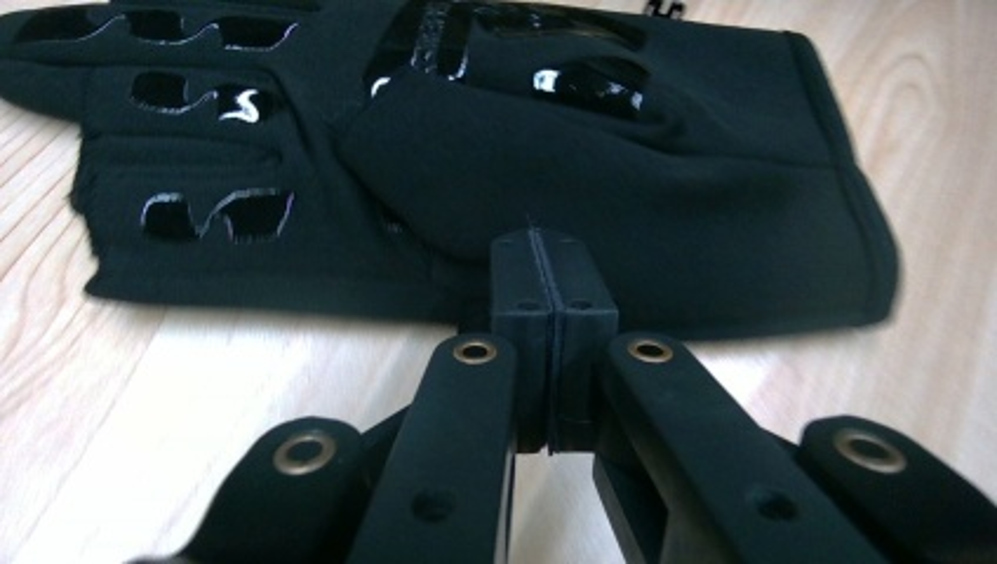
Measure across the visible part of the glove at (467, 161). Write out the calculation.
Real span ≈ 18.5 cm
Opposite edges: (83, 136), (869, 188)
Span in the image = √((869 - 83)² + (188 - 136)²) = 788 px
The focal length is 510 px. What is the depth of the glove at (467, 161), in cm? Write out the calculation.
Distance = focal length × real span / span in the image = 510 × 18.5 / 788 = 12.0 cm
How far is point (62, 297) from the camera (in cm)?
11.6
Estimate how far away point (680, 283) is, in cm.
10.7
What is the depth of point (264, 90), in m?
0.118
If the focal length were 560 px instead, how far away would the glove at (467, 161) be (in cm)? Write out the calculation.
Distance = focal length × real span / span in the image = 560 × 18.5 / 788 = 13.1 cm
